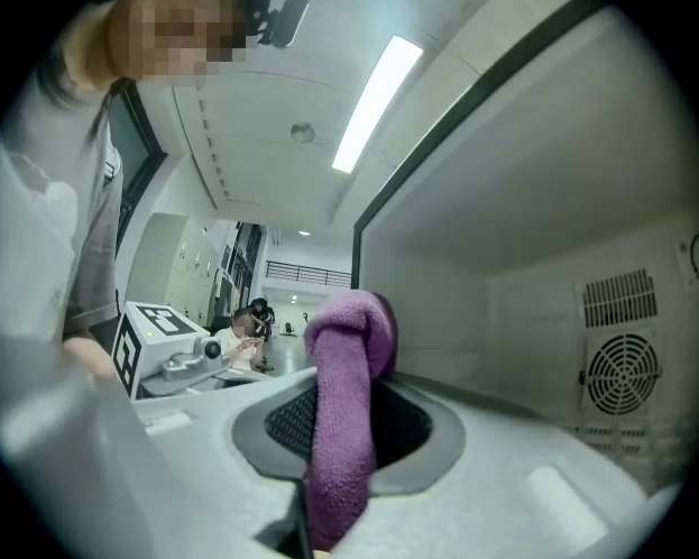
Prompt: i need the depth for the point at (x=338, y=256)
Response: About 392 cm.

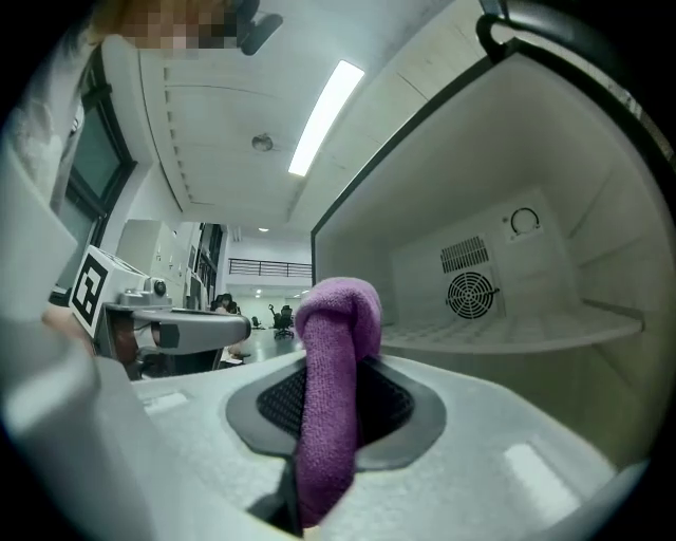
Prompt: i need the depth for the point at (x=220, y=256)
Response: About 435 cm.

